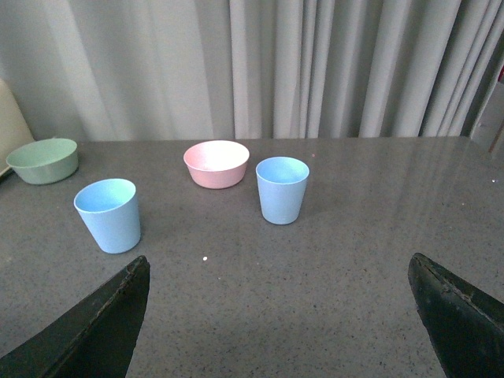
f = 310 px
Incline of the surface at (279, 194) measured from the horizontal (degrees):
81
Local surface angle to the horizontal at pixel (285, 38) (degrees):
85
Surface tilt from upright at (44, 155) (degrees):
50
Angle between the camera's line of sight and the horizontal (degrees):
33
